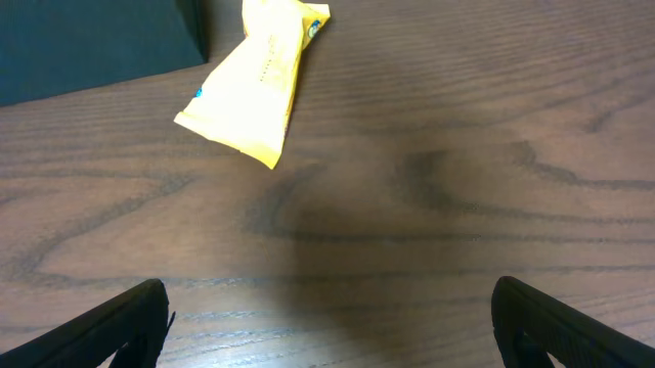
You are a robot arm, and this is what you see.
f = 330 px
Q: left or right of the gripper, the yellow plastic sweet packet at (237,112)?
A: Aligning the TCP with the yellow plastic sweet packet at (237,112) requires a shift to the left.
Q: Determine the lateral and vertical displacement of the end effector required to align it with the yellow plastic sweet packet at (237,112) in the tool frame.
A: To line the gripper up with the yellow plastic sweet packet at (237,112) in its own frame, it should move 5.4 cm left and 2.5 cm up.
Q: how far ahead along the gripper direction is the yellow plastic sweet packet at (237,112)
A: Counting only the direction the gripper points, the yellow plastic sweet packet at (237,112) is ahead of the jaw tips by 13.1 cm.
